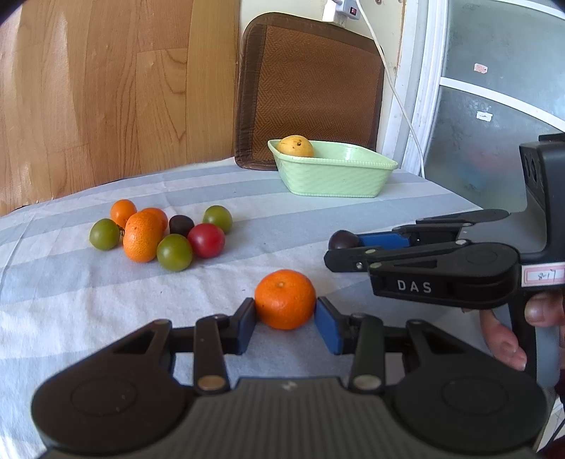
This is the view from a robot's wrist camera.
**Work out whether the surface at (129, 235) or the surface at (259, 66) is the more distant one. Answer in a sentence.**
As for the surface at (129, 235) and the surface at (259, 66), the farther away is the surface at (259, 66).

**Camera distance of the surface at (84, 313)? I need it in centimeters. No need to be exact. Answer in a sentence.**
The distance from the camera to the surface at (84, 313) comes out to 14 cm.

**Do you think the surface at (417, 251) or the surface at (368, 236) is closer to the camera? Answer in a sentence.**
Of the surface at (417, 251) and the surface at (368, 236), the camera is closer to the surface at (417, 251).

**Can you see whether the surface at (483, 306) or the surface at (258, 326) is farther from the camera? Answer in a sentence.**
Between the surface at (483, 306) and the surface at (258, 326), the object deeper in the scene is the surface at (258, 326).

**Estimate, in the real 3D scene, the distance from the surface at (84, 313) to the surface at (368, 236). I need it in centimeters. No need to be exact. Answer in a sentence.**
Between the surface at (84, 313) and the surface at (368, 236), the distance is 23 cm.

